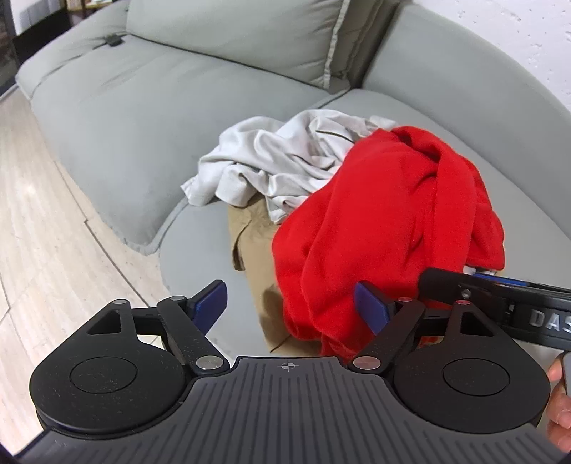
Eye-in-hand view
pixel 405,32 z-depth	553 mm
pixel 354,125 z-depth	377 mm
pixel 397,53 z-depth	595 mm
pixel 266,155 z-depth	288 mm
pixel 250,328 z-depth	283 mm
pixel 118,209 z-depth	376 mm
